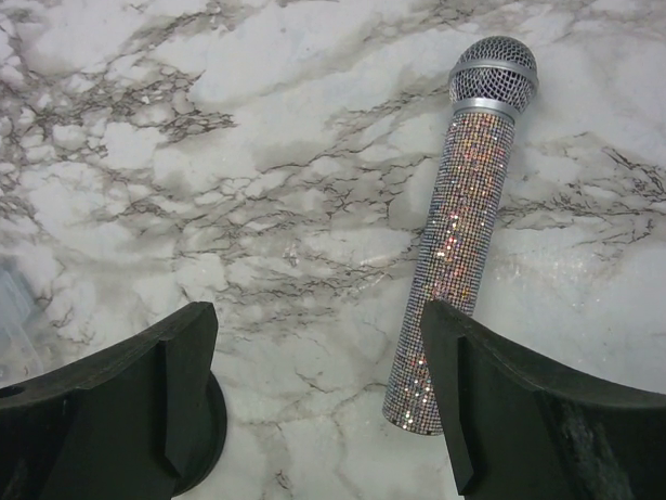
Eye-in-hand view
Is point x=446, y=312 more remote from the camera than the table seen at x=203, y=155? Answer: No
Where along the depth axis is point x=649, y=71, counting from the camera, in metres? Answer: ~0.257 metres
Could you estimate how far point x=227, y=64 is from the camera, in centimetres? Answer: ~34.0 centimetres
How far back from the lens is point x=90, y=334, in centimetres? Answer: ~34.7 centimetres
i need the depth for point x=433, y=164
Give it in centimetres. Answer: ~28.7 centimetres
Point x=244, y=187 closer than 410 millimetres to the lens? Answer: Yes
